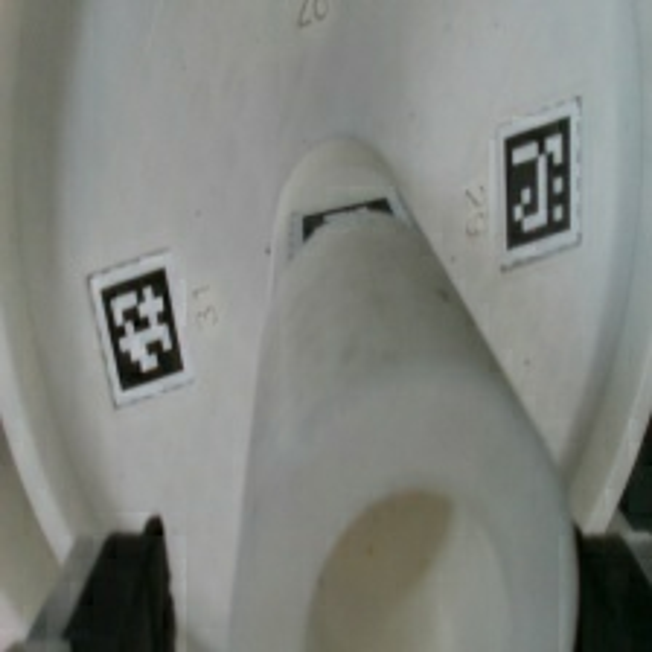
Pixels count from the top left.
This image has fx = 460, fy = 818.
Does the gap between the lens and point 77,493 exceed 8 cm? yes
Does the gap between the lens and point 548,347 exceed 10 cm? yes
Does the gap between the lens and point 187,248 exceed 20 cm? no
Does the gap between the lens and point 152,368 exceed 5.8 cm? yes
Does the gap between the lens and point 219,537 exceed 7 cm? yes
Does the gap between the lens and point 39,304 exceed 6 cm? yes
